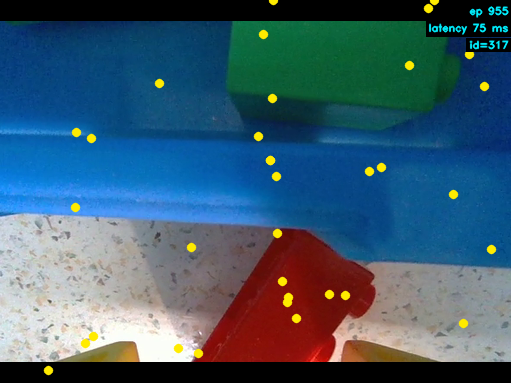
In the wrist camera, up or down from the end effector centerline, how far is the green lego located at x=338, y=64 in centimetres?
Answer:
7.2 up
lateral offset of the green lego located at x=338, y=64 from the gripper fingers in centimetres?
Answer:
1.7 right
